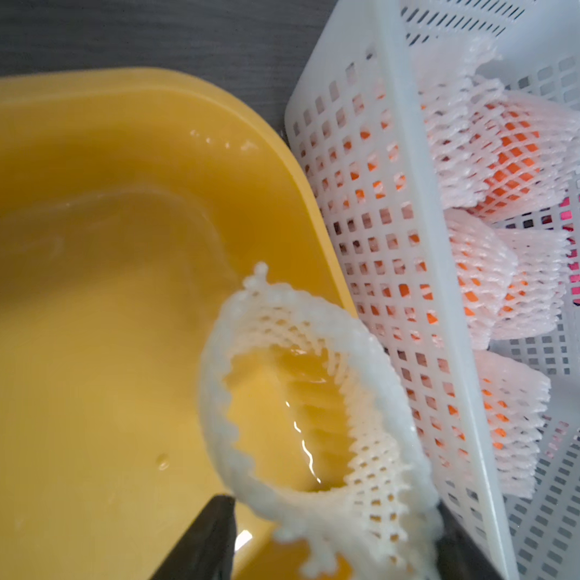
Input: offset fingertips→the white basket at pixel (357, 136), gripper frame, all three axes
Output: 1.6 centimeters to the right, 8.1 centimeters up and 9.6 centimeters forward
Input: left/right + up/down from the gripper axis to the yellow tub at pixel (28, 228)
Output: 10.5 centimeters to the left and 5.4 centimeters up
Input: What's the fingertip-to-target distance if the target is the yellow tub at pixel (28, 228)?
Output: roughly 13.6 centimeters
